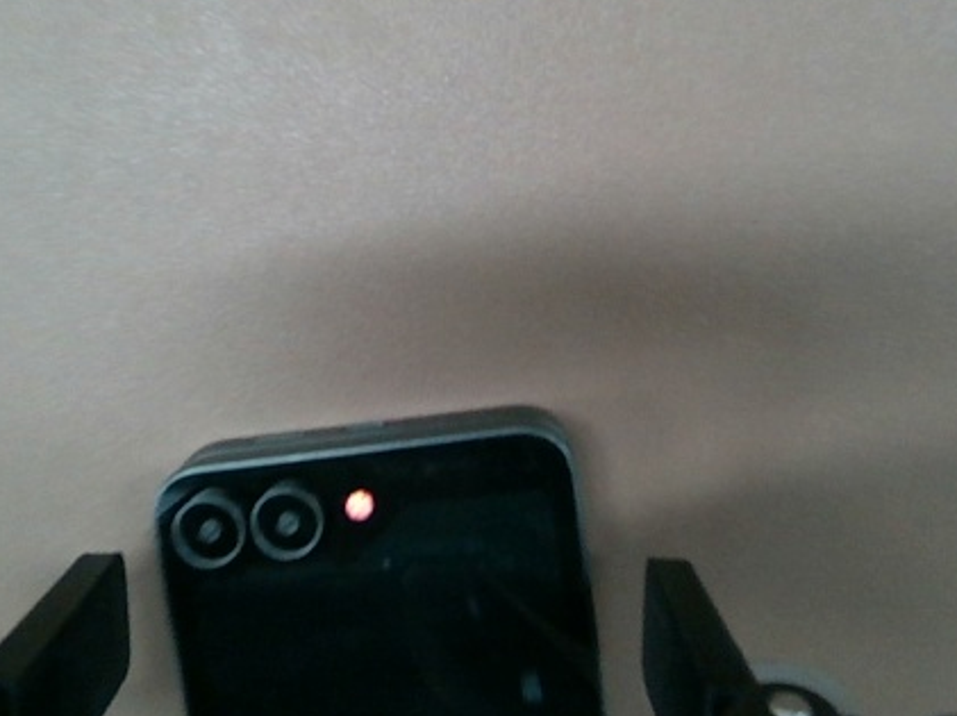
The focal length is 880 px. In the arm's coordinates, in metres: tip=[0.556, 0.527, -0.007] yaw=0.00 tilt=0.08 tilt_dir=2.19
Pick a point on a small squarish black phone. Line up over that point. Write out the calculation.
Small squarish black phone: at (378, 610)
Going straight down, the gripper lands at: (393, 580)
Gap right in the image ≈ 0.000 m
Gap up in the image ≈ 0.002 m
Image right, in the arm's axes = (cos(yaw), sin(yaw)) = (cos(0.00), sin(0.00)) = (1.000, 0.000)
Image up, in the arm's axes = (-sin(yaw), cos(yaw)) = (0.000, 1.000)
Move = gap right × image right + gap up × image up = 0.000 × (1.000, 0.000) + 0.002 × (0.000, 1.000) = (0.000, 0.002) m
New position = tip + move = (0.556, 0.527) + (0.000, 0.002) = (0.556, 0.529) m
Length of the move = √(0.000² + 0.002²) = 0.002 m
Lined up before moving (within 0.02 m)? 0.002 < 0.02, so yes
